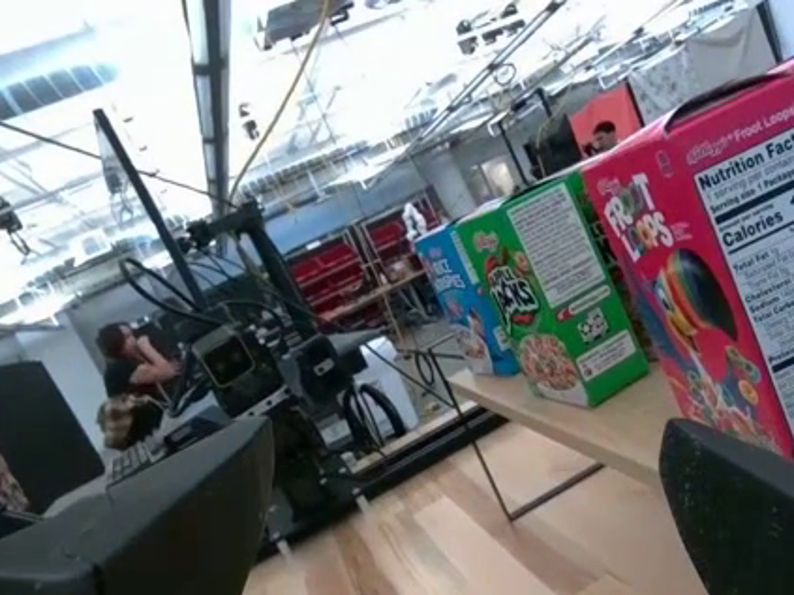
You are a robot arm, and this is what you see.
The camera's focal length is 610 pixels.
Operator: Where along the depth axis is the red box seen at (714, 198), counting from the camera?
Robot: About 17.6 cm from the camera.
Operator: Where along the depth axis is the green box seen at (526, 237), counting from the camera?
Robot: About 31.3 cm from the camera.
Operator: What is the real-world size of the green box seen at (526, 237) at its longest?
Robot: Estimated 11.8 cm.
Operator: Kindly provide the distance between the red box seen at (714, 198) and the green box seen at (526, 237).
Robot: About 14.1 cm.
